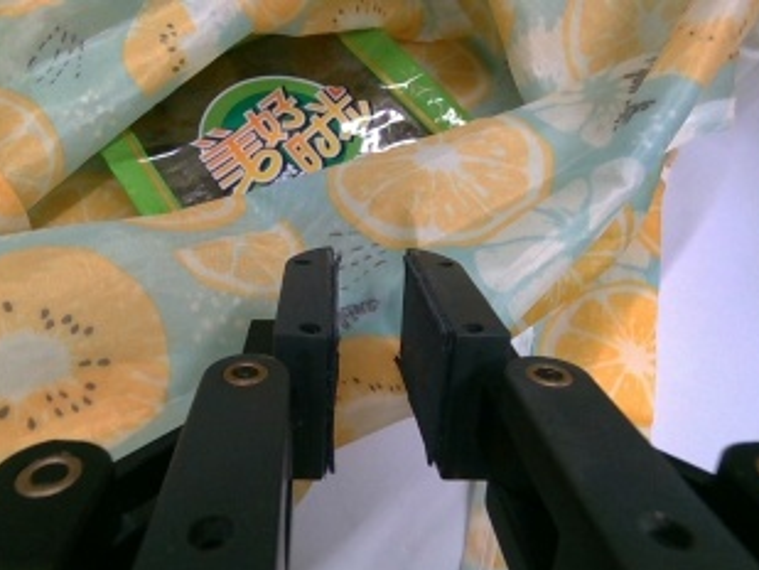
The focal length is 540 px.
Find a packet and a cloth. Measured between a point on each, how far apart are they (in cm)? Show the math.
Packet: pixel (300, 104), depth ≈ 17.0 cm
Cloth: pixel (28, 313), depth ≈ 8.6 cm
Gap in the image plane ≈ 7.5 cm
Depth gap = 17.0 − 8.6 = 8.4 cm
Total distance = √(gap in the image plane² + depth gap²) = √(7.5² + 8.4²) = 11.3 cm
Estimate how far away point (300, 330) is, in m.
0.077
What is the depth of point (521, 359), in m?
0.076
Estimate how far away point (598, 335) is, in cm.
14.5
